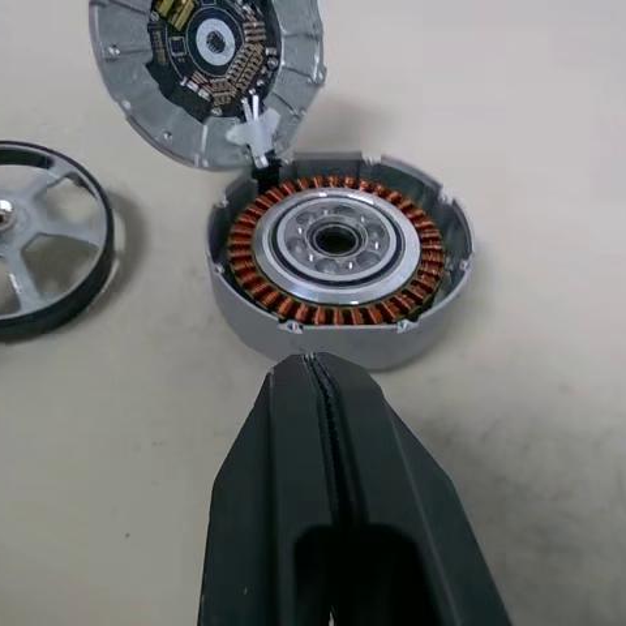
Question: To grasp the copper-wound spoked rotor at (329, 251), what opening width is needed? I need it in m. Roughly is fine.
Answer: 0.08

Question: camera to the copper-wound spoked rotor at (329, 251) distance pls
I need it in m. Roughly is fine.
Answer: 0.18

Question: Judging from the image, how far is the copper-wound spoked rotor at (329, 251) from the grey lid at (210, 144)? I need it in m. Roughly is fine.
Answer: 0.06

